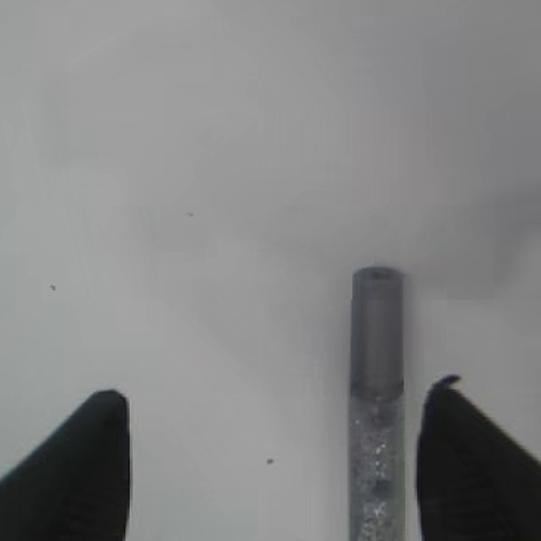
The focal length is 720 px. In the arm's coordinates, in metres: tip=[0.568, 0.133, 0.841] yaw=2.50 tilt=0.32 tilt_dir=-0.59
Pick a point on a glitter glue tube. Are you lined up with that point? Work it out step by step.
Glitter glue tube: pixel (378, 416)
Going straight down, the gripper lands at: (355, 282)
Gap right in the image ≈ 0.009 m
Gap up in the image ≈ -0.034 m
Image right, in the arm's axes = (cos(yaw), sin(yaw)) = (cos(2.50), sin(2.50)) = (-0.801, 0.598)
Image up, in the arm's axes = (-sin(yaw), cos(yaw)) = (-0.598, -0.801)
Move = gap right · image right + gap up · image up = 0.009 · (-0.801, 0.598) + (-0.034) · (-0.598, -0.801) = (0.013, 0.033) m
Target = tip + move = (0.568, 0.133) + (0.013, 0.033) = (0.581, 0.166) m
Distance to move = √(0.013² + 0.033²) = 0.035 m
Lined up (within 0.02 m)? 0.035 ≥ 0.02, so no
